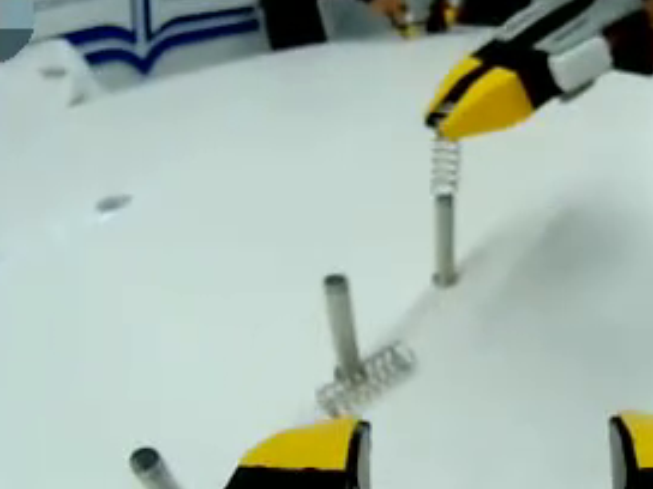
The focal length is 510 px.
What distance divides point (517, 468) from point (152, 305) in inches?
9.32

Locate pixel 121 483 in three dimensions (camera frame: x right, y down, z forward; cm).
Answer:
(-10.0, 10.7, 20.2)

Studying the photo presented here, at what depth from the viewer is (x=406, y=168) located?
48.4 cm

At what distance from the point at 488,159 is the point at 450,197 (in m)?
0.23

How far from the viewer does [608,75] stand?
0.86m

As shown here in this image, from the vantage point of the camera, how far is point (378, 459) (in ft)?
0.67

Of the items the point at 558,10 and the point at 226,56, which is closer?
the point at 558,10

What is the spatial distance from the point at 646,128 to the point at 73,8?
83.57 inches

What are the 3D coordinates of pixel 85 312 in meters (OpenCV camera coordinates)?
(-0.167, 0.049, 0.318)

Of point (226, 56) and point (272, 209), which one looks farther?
point (226, 56)

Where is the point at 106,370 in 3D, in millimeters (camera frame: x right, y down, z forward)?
(-129, 72, 268)

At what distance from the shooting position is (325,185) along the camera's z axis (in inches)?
18.23

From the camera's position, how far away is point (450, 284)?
1.016 ft

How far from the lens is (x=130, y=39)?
6.722 ft

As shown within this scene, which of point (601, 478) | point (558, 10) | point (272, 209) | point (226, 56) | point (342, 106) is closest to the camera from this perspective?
point (601, 478)

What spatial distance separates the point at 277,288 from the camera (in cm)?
32.7

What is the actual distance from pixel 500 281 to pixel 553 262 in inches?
1.74

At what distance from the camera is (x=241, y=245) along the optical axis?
0.38 meters

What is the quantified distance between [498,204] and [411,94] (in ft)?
1.35

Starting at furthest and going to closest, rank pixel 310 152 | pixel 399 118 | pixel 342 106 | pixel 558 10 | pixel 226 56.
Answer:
1. pixel 226 56
2. pixel 342 106
3. pixel 399 118
4. pixel 310 152
5. pixel 558 10

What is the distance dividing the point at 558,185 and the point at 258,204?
0.877 ft

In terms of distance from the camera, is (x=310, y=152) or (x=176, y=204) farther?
(x=310, y=152)

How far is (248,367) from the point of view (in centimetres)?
26.4
